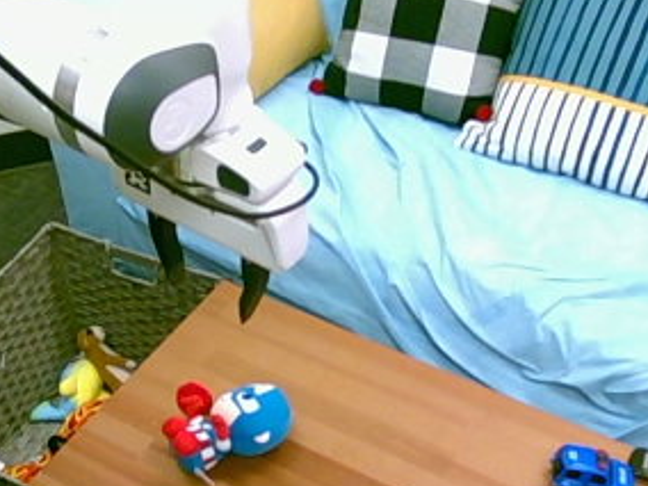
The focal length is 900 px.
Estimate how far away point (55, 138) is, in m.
0.63
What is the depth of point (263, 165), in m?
0.72
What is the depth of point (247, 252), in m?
0.79
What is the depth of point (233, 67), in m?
0.67
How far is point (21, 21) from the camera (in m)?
0.63
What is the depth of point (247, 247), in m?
0.78
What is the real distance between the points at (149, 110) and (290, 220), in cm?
18.4
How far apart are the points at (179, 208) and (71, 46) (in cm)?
21.0
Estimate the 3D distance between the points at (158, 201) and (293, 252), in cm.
14.1
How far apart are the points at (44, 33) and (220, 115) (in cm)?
13.3
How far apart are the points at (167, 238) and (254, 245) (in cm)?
12.3
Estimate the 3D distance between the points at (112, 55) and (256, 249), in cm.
22.3
